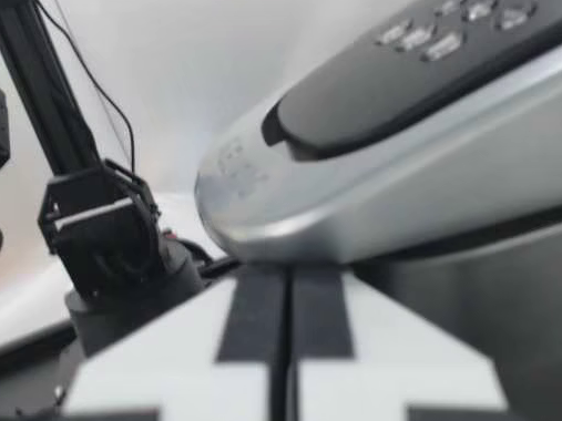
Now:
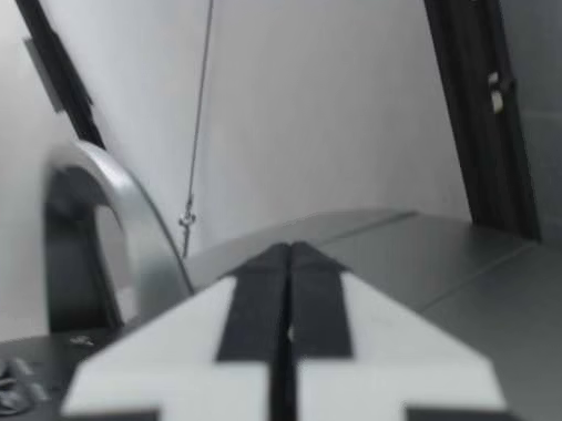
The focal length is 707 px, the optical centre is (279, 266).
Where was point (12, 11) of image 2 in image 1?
out of view
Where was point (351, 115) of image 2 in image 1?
out of view
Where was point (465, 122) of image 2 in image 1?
out of view
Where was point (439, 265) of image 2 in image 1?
out of view
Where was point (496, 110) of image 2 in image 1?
out of view
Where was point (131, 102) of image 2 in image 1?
out of view
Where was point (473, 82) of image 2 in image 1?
out of view
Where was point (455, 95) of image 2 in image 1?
out of view
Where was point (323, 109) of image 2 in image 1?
out of view
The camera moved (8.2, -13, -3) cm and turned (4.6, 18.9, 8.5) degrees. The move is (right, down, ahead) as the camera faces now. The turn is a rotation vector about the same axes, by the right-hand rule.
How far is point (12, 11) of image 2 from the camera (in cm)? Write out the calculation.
In image 1: out of view, so can't triangulate
Depth ≈ 68.5 cm
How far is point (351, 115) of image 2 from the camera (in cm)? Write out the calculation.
In image 1: out of view, so can't triangulate
Depth ≈ 38.0 cm
